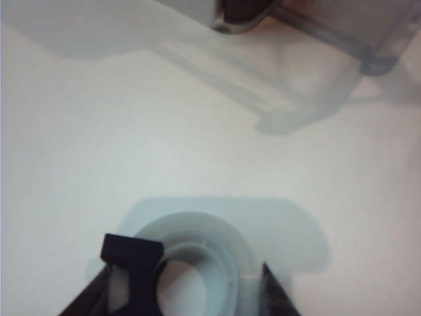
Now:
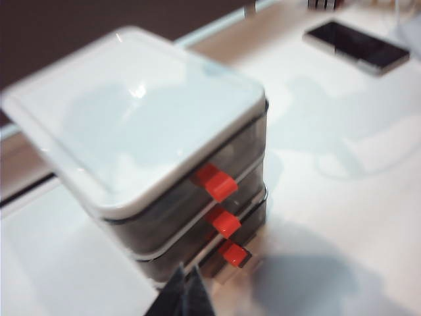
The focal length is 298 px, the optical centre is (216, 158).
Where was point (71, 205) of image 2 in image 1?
out of view
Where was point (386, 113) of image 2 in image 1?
out of view
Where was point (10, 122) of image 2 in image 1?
out of view
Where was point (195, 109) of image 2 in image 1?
out of view
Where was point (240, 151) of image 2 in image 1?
out of view
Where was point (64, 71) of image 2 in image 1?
out of view
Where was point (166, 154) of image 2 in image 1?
out of view
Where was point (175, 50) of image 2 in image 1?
out of view
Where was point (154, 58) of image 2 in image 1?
out of view
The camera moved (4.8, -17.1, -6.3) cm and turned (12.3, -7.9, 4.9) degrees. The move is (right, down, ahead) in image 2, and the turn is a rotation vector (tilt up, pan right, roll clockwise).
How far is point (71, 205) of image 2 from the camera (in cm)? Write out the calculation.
Match in image 1: out of view, so can't triangulate
Depth ≈ 35.4 cm
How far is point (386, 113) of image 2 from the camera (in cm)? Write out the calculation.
Match in image 1: out of view, so can't triangulate
Depth ≈ 39.0 cm
